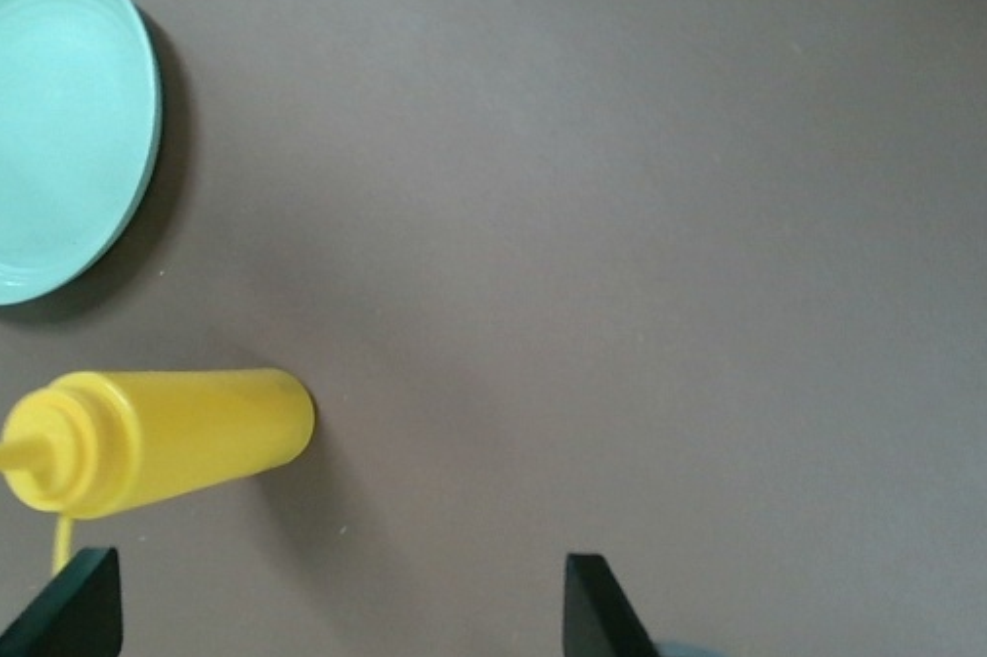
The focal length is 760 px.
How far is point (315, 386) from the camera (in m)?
0.37
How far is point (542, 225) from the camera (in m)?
0.34
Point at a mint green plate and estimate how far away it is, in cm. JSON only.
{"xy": [14, 128], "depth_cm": 43.4}
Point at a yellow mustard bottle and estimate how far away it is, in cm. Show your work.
Position in the image: (161, 438)
Edge pixels: (103, 371), (165, 500)
Apparent span = √((165 − 103)² + (500 − 371)²) = 143 px
Actual span ≈ 5.1 cm
Distance from the camera = focal length × actual span / apparent span = 760 × 5.1 / 143 = 27.1 cm
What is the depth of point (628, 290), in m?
0.32
